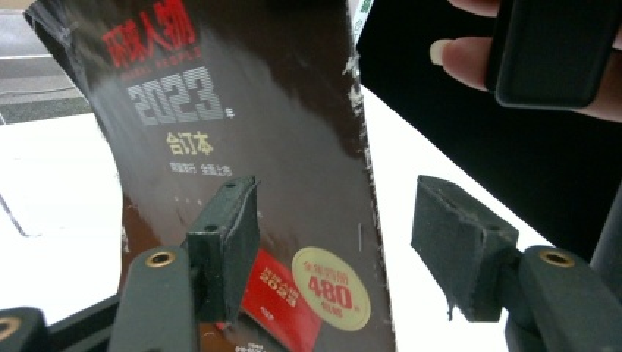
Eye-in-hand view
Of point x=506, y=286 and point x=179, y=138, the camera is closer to point x=506, y=286.
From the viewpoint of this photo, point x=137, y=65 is sixteen centimetres away.
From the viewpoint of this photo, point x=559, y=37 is nine centimetres away.
